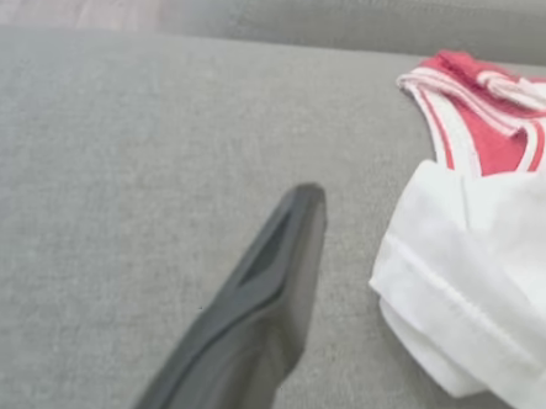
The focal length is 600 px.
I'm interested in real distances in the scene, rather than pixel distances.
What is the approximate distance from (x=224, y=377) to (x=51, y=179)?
0.629 feet

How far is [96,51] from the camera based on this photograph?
0.343 m

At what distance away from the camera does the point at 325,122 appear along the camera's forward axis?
0.973 feet

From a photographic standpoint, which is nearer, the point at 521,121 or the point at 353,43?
the point at 521,121

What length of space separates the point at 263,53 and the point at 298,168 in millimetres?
129

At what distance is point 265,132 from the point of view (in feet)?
0.932

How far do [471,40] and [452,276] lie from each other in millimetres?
453

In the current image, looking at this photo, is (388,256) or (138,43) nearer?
(388,256)

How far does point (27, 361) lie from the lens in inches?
7.58

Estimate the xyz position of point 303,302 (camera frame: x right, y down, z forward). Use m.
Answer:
(0.005, 0.014, 0.092)

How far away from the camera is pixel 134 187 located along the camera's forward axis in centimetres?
24.8

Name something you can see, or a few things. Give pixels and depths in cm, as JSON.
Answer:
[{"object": "white sleeve", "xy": [489, 295], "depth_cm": 17.3}]

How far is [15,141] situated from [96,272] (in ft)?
0.267

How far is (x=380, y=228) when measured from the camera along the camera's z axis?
0.239 meters

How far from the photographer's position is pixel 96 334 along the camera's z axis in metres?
0.199

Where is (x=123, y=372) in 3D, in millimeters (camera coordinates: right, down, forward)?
(-40, 47, 190)

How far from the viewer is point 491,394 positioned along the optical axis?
0.613 feet

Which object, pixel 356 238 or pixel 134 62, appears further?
pixel 134 62
